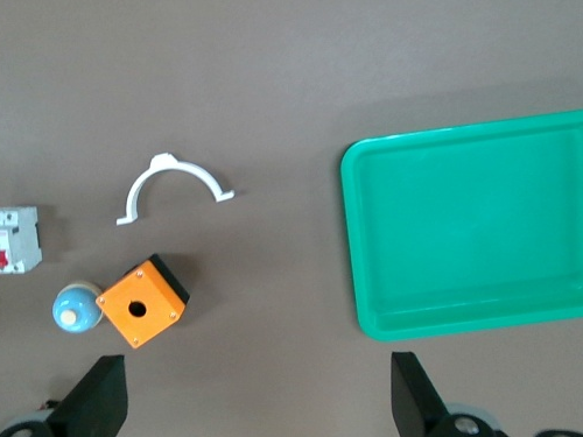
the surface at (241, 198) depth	0.575 metres
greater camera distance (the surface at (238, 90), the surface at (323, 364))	the surface at (323, 364)
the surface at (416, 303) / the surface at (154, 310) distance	0.338 metres
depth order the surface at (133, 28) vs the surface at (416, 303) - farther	the surface at (416, 303)
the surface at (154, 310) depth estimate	0.542 metres
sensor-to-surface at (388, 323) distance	0.598 metres
